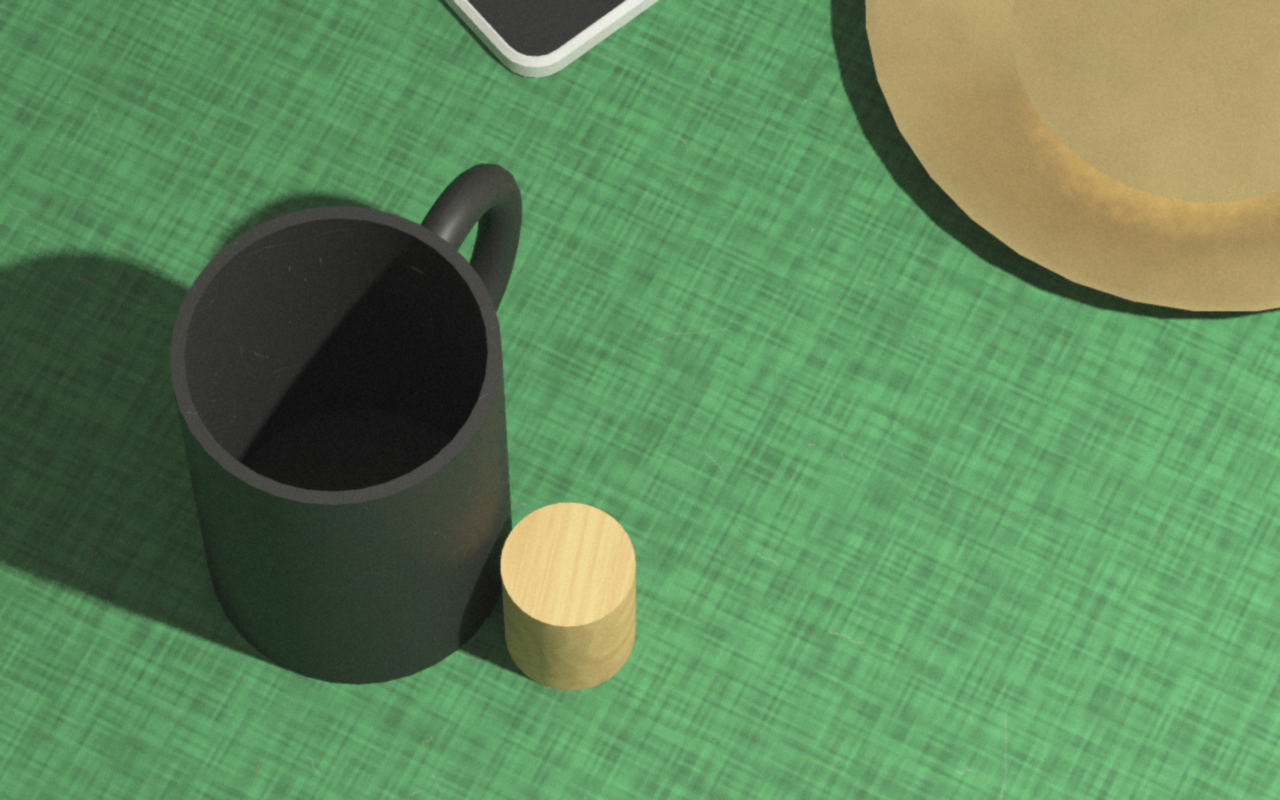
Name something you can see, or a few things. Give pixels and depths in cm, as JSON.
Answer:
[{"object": "cylinder", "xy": [569, 596], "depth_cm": 110.9}]

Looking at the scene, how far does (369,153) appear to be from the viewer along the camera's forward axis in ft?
3.932

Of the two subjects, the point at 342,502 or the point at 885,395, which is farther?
the point at 885,395

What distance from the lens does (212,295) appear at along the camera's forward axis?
3.538 feet

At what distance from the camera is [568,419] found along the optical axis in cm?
116.9

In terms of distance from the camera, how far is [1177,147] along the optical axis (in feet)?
3.919

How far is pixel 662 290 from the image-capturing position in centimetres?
118.3

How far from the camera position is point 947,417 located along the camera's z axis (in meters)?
1.169

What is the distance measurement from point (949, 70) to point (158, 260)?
0.629 ft

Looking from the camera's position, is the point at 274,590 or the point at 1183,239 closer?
the point at 274,590

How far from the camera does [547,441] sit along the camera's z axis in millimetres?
1166

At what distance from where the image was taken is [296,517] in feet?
3.474

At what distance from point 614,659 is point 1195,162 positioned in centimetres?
18.8

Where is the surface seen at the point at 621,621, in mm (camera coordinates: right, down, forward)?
(-4, 49, 1118)

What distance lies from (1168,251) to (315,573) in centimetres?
22.4

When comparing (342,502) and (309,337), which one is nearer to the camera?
(342,502)

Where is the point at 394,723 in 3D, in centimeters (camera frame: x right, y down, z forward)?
(-5.5, 7.3, 113.6)

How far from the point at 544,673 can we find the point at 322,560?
78 millimetres
